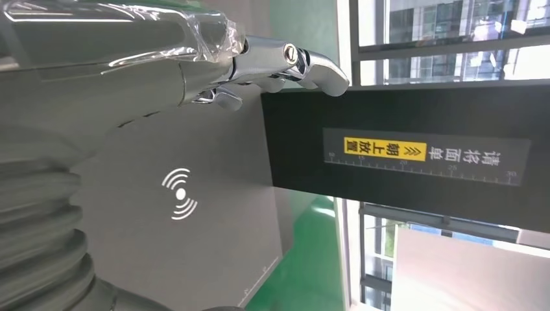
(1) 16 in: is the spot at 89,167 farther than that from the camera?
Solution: nope
